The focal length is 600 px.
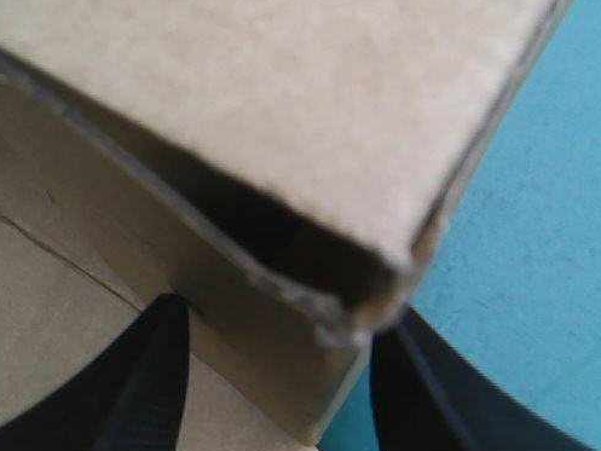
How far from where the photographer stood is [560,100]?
10.48 inches

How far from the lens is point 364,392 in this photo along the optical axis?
246mm

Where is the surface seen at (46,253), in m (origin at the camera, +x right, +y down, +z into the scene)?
(-0.113, 0.012, 0.265)

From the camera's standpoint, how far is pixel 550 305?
0.819 ft

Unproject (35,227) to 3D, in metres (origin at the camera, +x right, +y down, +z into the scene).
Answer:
(-0.120, 0.001, 0.268)

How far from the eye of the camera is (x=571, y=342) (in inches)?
9.69

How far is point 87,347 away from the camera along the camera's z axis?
0.255 m

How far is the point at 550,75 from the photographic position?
0.881 feet

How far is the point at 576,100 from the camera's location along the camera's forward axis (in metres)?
0.266

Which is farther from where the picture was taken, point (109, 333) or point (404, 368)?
point (109, 333)

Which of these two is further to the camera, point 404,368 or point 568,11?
point 568,11

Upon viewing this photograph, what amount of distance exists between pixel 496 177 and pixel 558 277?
0.047m

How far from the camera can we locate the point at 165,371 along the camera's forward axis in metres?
0.100

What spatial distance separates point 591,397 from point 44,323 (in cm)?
22.3

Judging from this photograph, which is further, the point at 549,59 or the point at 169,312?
the point at 549,59

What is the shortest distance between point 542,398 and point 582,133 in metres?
0.112

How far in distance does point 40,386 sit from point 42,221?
0.232ft

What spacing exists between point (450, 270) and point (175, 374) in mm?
168

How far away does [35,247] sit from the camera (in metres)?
0.266

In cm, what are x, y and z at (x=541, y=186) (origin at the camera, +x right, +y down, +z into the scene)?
(10.2, -1.7, 25.9)

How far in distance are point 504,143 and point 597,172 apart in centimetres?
3.9
